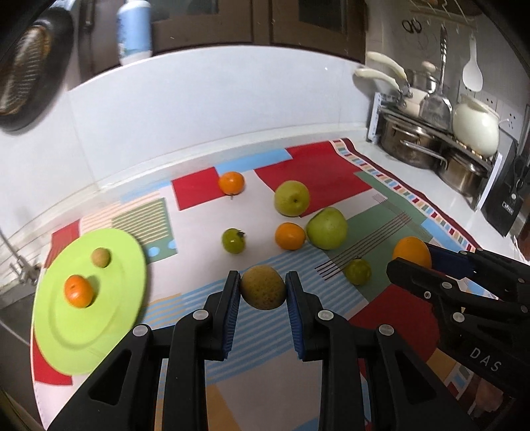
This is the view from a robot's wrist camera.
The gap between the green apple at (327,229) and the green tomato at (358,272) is 2.8 centimeters.
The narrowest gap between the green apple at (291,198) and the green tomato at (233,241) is 6.5 centimeters.
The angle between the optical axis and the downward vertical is 49 degrees.
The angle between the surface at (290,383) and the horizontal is 0 degrees.
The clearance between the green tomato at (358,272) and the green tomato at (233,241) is 11.5 centimeters.
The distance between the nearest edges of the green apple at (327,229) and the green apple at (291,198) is 4.0 centimeters.
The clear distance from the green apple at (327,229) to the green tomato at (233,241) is 7.2 centimeters.
